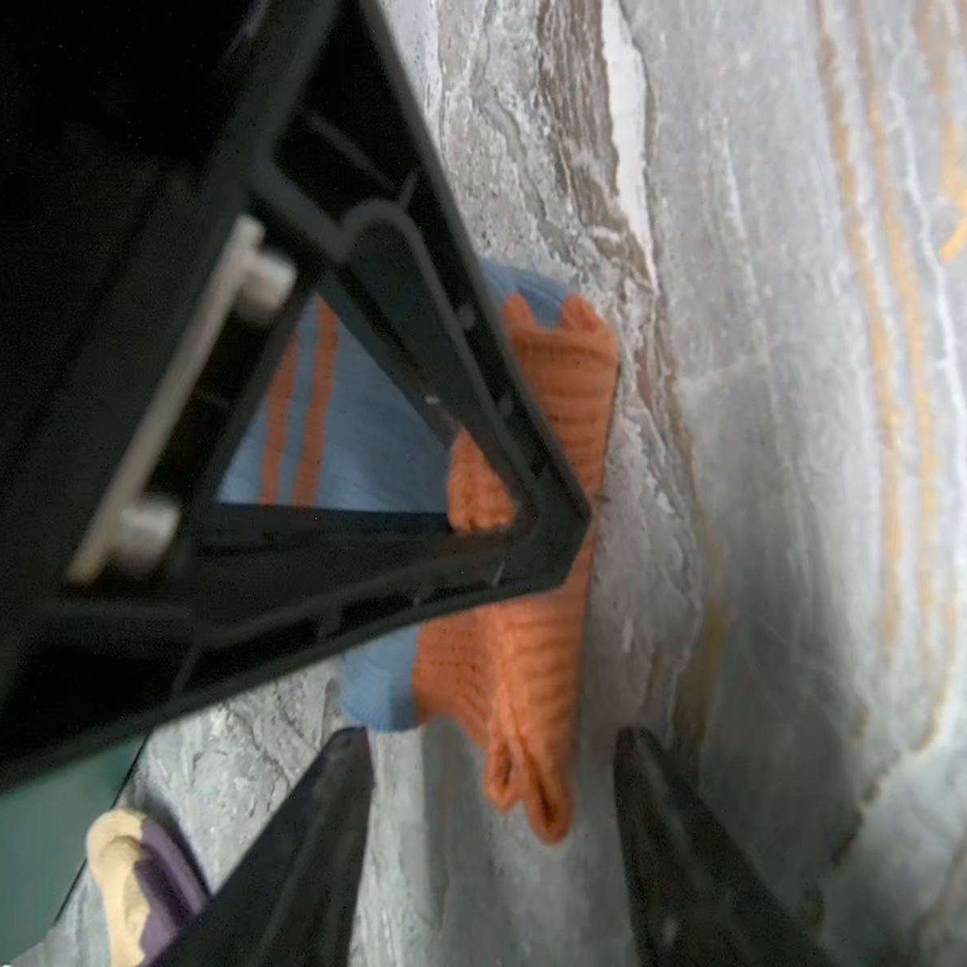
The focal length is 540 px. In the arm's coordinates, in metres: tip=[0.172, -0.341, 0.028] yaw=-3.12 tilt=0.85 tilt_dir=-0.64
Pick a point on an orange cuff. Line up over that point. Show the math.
Orange cuff: at (537, 636)
Going straight down, the gripper lands at: (490, 771)
Error right in the image: about 0.006 m
Error up in the image: about 0.022 m
Image right, in the arm's axes = (cos(yaw), sin(yaw)) = (cos(-3.12), sin(-3.12)) = (-1.000, -0.022)
Image up, in the arm's axes = (-sin(yaw), cos(yaw)) = (0.022, -1.000)
Move = error right * image right + error up * image up = 0.006 * (-1.000, -0.022) + 0.022 * (0.022, -1.000) = (-0.006, -0.022) m
Goal = tip + move = (0.172, -0.341) + (-0.006, -0.022) = (0.166, -0.363) m
Distance to move = sqrt((-0.006)^2 + (-0.022)^2) = 0.023 m
Lined up already (within 0.02 m)? 0.023 >= 0.02, so no
